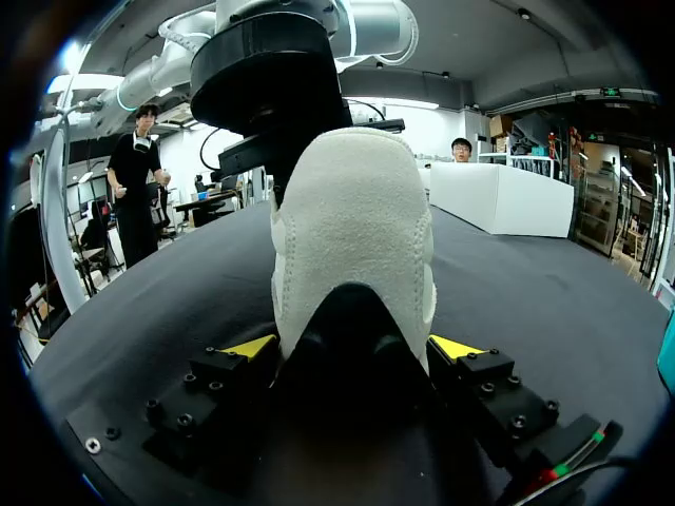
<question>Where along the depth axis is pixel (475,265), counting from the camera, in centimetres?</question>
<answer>approx. 25.1 cm</answer>
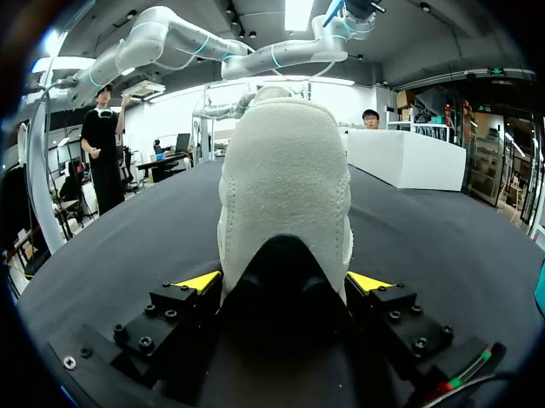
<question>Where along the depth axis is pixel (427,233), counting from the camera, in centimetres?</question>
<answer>approx. 17.7 cm</answer>
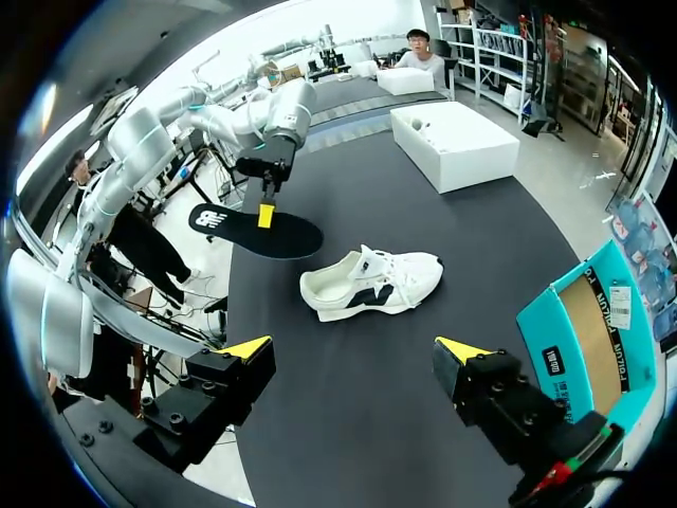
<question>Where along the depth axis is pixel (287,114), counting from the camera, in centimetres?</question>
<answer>approx. 37.6 cm</answer>
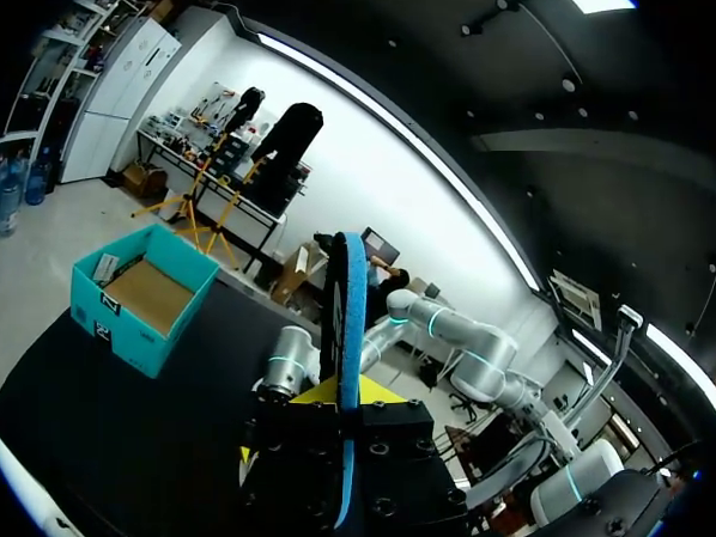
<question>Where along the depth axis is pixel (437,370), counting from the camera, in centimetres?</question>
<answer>approx. 397.6 cm</answer>
